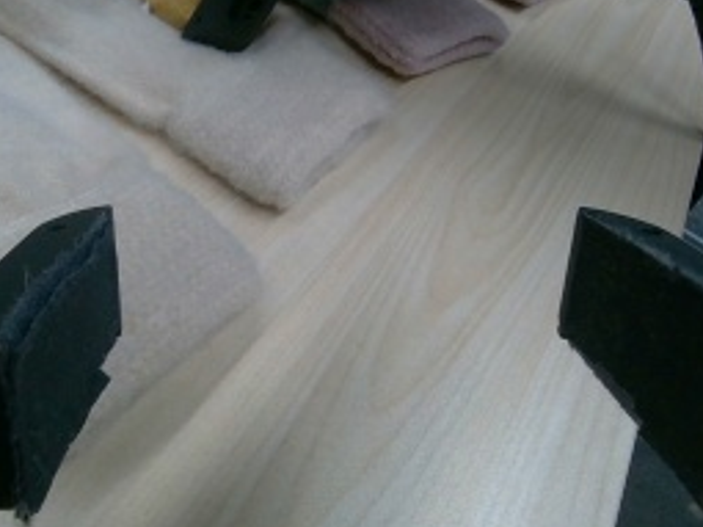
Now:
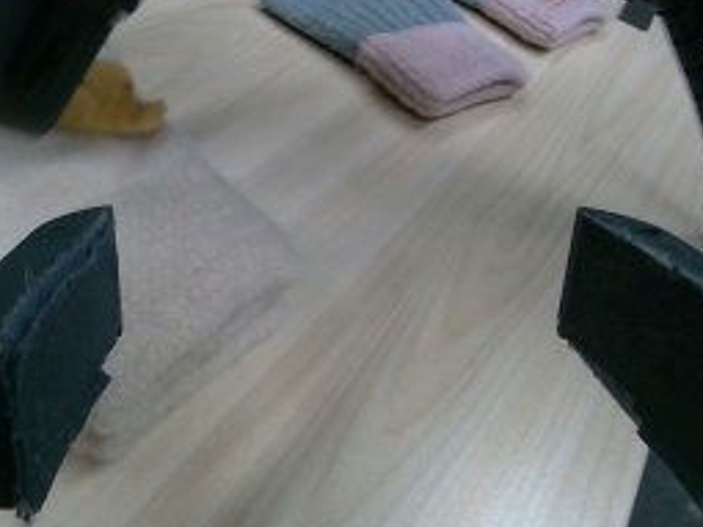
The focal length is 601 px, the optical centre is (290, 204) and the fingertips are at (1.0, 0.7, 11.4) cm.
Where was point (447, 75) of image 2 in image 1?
[425, 32]
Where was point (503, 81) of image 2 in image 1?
[482, 37]
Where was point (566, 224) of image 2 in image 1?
[551, 185]
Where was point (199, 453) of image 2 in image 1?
[175, 441]
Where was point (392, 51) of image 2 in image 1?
[367, 6]
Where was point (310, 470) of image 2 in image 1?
[291, 456]
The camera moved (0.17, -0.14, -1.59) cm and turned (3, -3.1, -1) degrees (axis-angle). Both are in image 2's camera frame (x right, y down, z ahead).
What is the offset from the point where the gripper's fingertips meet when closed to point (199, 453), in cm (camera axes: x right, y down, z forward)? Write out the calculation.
In image 1: (175, 441)
Lens distortion: small
With the camera's turn undone = (175, 441) rotated by (-3, 3.1, 1) degrees = (202, 474)
Disparity in y = 474 − 453 = 21 px
Pixels from centre = 474 − 204 = 270 px
Depth = (focal length × move down − pixels from centre × move ahead) / disparity = (601 × (-0.14) − 270 × (-1.59)) / 21 = (-84.14 − (-429.3)) / 21 = 345.16 / 21 = 16.4 cm
Right of the camera = (x − centre x) × depth / focal length = (199 − 290) × 16.4 / 601 = -2.5 cm
Down from the camera = (y − centre y) × depth / focal length = (453 − 204) × 16.4 / 601 = 6.8 cm
Offset = (right, down, depth) − fingertips = (-2.5, 6.8, 16.4) − (1.0, 0.7, 11.4) = (-3.5, 6.1, 5.0) cm
Would the fingertips close on that exact spot? no
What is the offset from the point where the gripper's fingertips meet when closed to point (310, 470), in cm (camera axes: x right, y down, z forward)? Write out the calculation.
In image 1: (291, 456)
Lens distortion: small
With the camera's turn undone = (291, 456) rotated by (-3, 3.1, 1) degrees = (319, 495)
Disparity in y = 495 − 470 = 25 px
Pixels from centre = 495 − 204 = 291 px
Depth = (focal length × move down − pixels from centre × move ahead) / disparity = (601 × (-0.14) − 291 × (-1.59)) / 25 = (-84.14 − (-462.69)) / 25 = 378.55 / 25 = 15.1 cm
Right of the camera = (x − centre x) × depth / focal length = (310 − 290) × 15.1 / 601 = 0.5 cm
Down from the camera = (y − centre y) × depth / focal length = (470 − 204) × 15.1 / 601 = 6.7 cm
Offset = (right, down, depth) − fingertips = (0.5, 6.7, 15.1) − (1.0, 0.7, 11.4) = (-0.5, 6.0, 3.7) cm
Would the fingertips close on that exact spot? no
